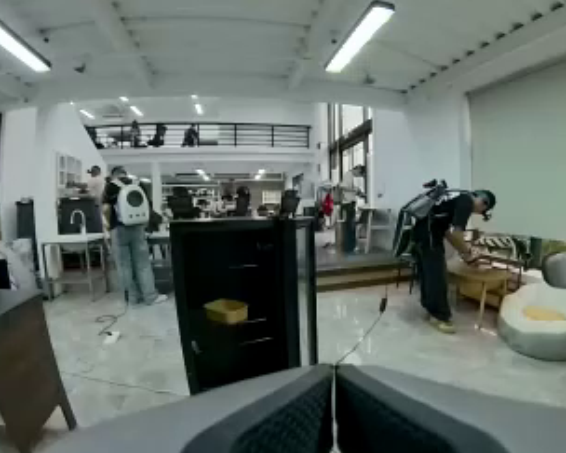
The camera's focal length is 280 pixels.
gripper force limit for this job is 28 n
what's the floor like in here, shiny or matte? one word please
shiny
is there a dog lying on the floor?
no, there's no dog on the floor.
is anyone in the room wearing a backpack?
yes, two people are
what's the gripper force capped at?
it's capped at 28 n
What's the distance to pixel (203, 174) from the camera position?
15.2 feet
Camera-wise, pixel (449, 23) or the small yellow container near (224, 310), which is closer?
The small yellow container near (224, 310)
